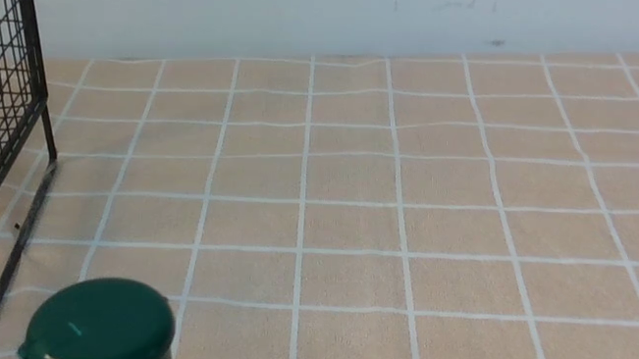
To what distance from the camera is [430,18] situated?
59.2 cm

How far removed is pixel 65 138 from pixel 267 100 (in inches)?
4.96

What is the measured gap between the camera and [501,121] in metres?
0.54

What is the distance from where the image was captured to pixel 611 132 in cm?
53.1

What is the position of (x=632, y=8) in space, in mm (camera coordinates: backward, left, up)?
(-595, -198, 109)

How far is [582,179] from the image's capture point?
48.5cm

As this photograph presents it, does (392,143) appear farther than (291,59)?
No

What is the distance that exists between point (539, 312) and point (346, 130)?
0.567 feet

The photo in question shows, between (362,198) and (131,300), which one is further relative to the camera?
(362,198)

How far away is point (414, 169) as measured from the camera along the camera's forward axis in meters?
0.49

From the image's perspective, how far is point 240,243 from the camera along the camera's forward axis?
0.42m

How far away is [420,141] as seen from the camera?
1.685 feet

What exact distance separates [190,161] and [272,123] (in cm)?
6.3

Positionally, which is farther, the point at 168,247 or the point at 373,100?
the point at 373,100

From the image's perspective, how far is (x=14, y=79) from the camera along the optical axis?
48.6 centimetres

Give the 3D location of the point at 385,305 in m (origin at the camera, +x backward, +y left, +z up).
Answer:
(-0.391, -0.029, -0.055)

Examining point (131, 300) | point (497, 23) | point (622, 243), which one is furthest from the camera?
point (497, 23)

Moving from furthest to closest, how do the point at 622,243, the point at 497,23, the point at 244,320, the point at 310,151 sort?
the point at 497,23, the point at 310,151, the point at 622,243, the point at 244,320

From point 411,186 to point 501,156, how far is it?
6.1 cm

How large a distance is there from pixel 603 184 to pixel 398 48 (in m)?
0.18

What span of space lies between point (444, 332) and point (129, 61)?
31.0cm

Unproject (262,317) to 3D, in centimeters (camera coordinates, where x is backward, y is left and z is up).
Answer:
(-37.9, 2.4, -5.9)

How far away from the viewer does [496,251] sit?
42.8 centimetres
